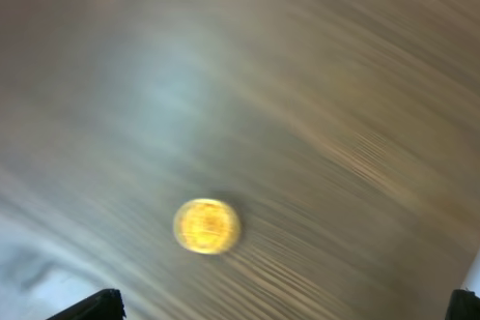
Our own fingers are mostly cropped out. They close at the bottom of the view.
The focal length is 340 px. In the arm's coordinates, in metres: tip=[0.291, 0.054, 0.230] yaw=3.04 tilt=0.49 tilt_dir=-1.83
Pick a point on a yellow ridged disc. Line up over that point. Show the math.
Yellow ridged disc: pixel (206, 224)
Where the gripper would land: (266, 228)
Error right in the picture: about -0.056 m
Error up in the picture: about 0.006 m
Picture right, in the arm's axes = (cos(yaw), sin(yaw)) = (cos(3.04), sin(3.04)) = (-0.995, 0.101)
Picture up, in the arm's axes = (-sin(yaw), cos(yaw)) = (-0.101, -0.995)
Move = error right * picture right + error up * picture up = -0.056 * (-0.995, 0.101) + 0.006 * (-0.101, -0.995) = (0.055, -0.012) m
Goal = tip + move = (0.291, 0.054) + (0.055, -0.012) = (0.346, 0.042) m
Length of the move = sqrt(0.055^2 + (-0.012)^2) = 0.056 m
Lined up before the move (within 0.02 m)? 0.056 >= 0.02, so no
